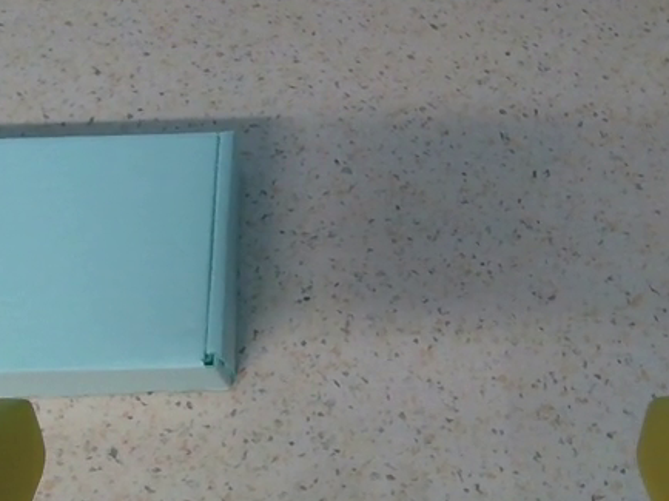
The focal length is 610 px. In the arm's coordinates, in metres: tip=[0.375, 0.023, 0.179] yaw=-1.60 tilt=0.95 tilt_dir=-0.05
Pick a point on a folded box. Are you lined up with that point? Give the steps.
Folded box: at (42, 262)
Going straight down, the gripper lands at: (329, 486)
Error right in the picture ≈ -0.113 m
Error up in the picture ≈ 0.079 m
Picture right, in the arm's axes = (cos(yaw), sin(yaw)) = (cos(-1.60), sin(-1.60)) = (-0.029, -1.000)
Picture up, in the arm's axes = (-sin(yaw), cos(yaw)) = (1.000, -0.029)
Move = error right * picture right + error up * picture up = -0.113 * (-0.029, -1.000) + 0.079 * (1.000, -0.029) = (0.082, 0.111) m
Goal = tip + move = (0.375, 0.023) + (0.082, 0.111) = (0.457, 0.134) m
Length of the move = sqrt(0.082^2 + 0.111^2) = 0.138 m
Lined up (within 0.02 m)? 0.138 >= 0.02, so no
